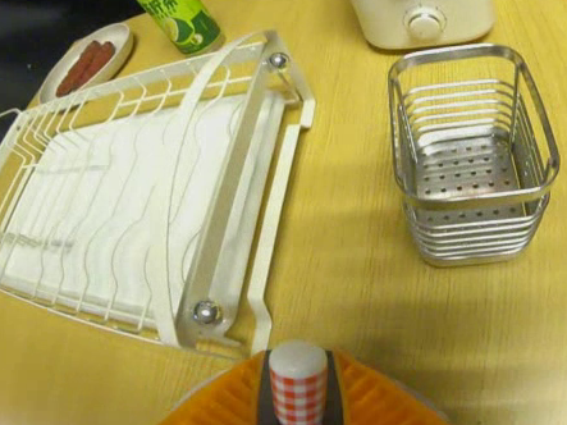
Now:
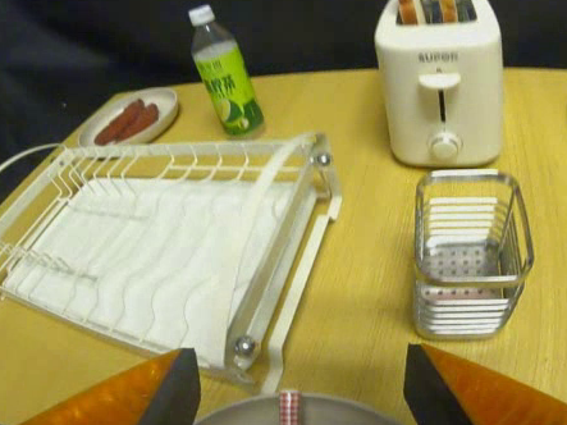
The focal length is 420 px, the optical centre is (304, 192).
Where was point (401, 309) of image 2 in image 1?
[399, 231]
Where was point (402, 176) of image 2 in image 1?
[380, 64]
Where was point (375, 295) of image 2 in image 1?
[367, 214]
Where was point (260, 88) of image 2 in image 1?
[211, 2]
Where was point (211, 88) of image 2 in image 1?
[152, 11]
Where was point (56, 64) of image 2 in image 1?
[10, 30]
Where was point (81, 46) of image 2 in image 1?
[27, 7]
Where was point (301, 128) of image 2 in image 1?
[251, 31]
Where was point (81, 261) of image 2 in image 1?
[50, 230]
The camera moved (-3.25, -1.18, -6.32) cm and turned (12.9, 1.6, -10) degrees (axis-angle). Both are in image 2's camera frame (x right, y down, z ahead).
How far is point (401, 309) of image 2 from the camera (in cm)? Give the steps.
Same point in image 1: (399, 231)
Lens distortion: too large to triangulate
Estimated depth ≈ 31.6 cm
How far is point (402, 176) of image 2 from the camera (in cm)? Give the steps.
Same point in image 1: (380, 64)
Lens distortion: too large to triangulate
Estimated depth ≈ 43.6 cm
